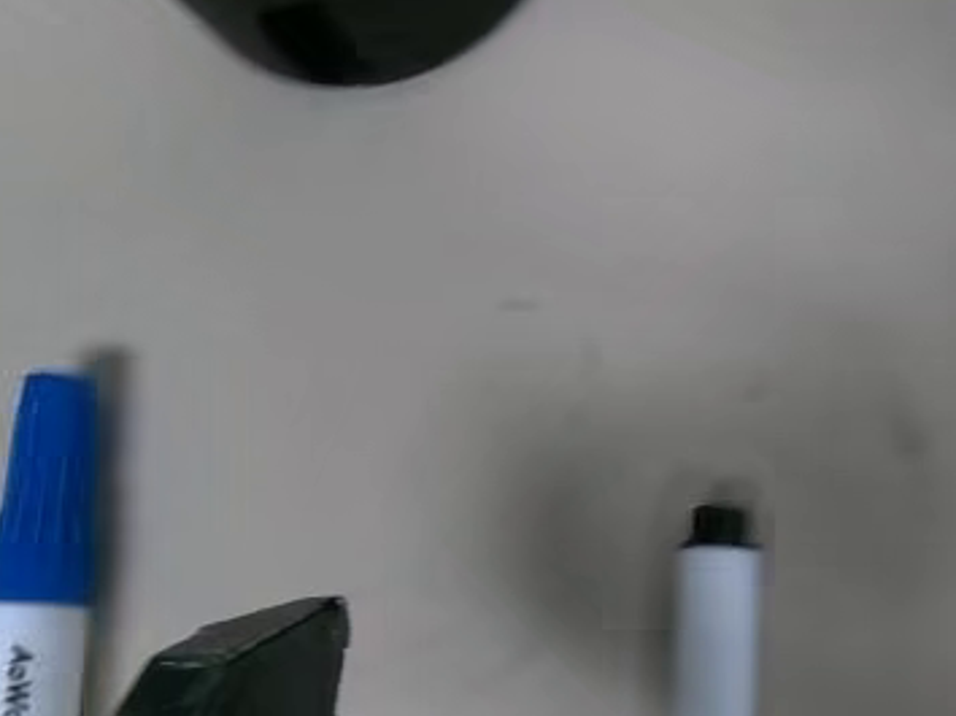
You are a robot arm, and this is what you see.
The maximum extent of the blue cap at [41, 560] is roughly 3.1 centimeters.
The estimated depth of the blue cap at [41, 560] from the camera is 14.2 centimeters.
